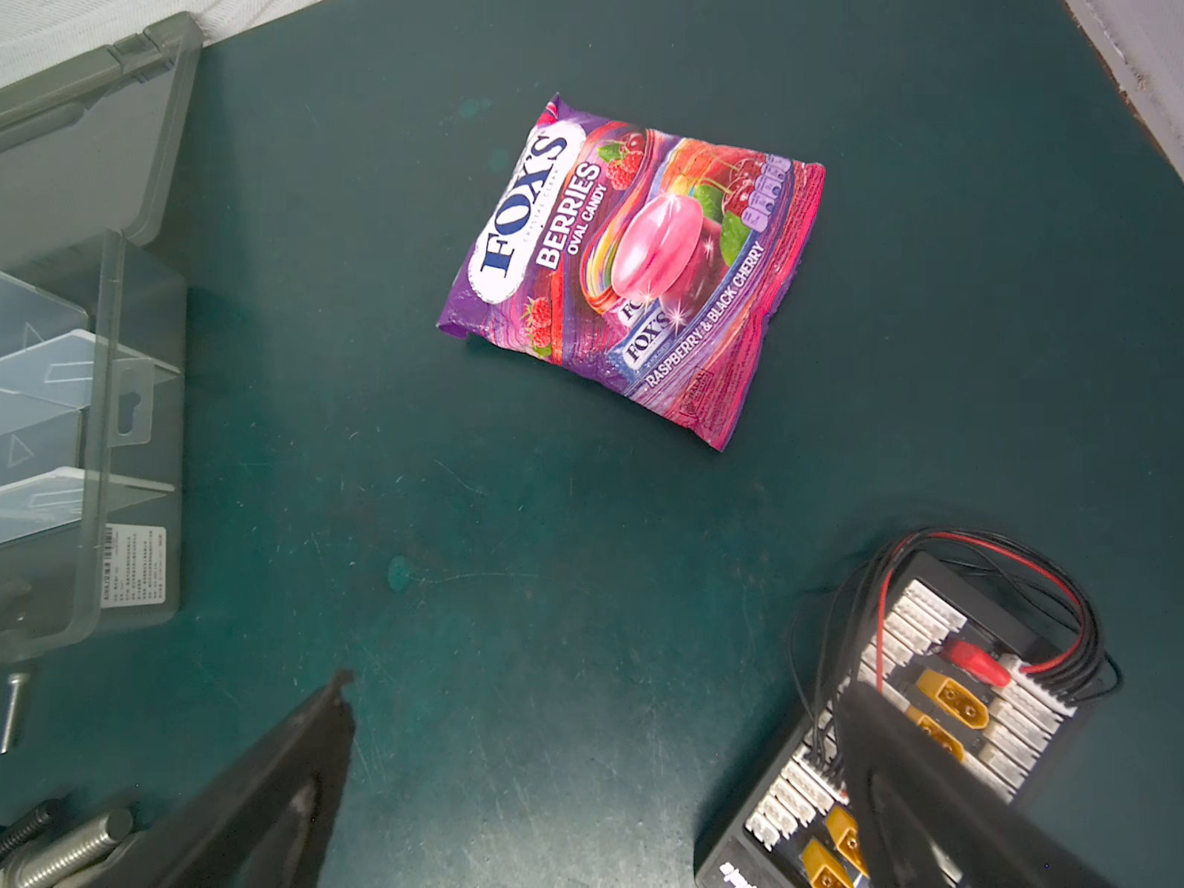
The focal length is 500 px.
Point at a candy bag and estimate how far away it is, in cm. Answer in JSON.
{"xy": [626, 272], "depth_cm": 22.2}
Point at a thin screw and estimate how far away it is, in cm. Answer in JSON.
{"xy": [15, 695], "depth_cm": 25.6}
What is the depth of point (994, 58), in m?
0.251
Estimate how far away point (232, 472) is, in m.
0.269
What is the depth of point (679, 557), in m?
0.218
